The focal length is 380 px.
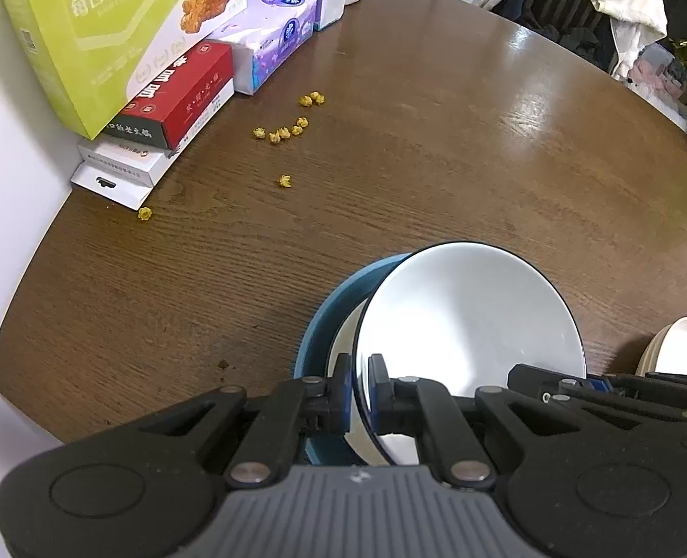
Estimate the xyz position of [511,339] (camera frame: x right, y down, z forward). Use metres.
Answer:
(0.090, 0.033, 0.186)

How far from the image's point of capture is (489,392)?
0.309ft

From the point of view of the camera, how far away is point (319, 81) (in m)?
0.360

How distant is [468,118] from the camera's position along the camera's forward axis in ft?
1.216

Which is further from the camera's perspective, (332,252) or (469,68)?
(469,68)

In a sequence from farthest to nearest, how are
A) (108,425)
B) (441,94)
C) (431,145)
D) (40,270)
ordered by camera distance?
1. (441,94)
2. (431,145)
3. (40,270)
4. (108,425)

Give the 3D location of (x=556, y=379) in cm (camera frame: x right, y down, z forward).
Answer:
(9.9, 4.8, 15.1)

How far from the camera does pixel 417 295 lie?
0.179 m

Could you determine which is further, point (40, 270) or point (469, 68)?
point (469, 68)

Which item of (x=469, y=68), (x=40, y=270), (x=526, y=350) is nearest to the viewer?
(x=526, y=350)

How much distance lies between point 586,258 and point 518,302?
0.208 metres

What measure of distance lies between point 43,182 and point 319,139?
0.256 m

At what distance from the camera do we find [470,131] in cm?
36.3

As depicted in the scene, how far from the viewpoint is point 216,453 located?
0.071 metres

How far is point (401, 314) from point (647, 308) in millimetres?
331

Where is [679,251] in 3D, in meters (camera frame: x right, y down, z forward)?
(0.458, -0.034, 0.360)

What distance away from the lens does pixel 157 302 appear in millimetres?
249

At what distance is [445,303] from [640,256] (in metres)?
0.334

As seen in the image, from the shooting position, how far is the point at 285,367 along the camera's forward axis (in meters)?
0.245

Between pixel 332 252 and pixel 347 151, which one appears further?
pixel 347 151

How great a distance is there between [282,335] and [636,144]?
599 millimetres

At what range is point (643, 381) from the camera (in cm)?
12.8

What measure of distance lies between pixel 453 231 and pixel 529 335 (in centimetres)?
14.4
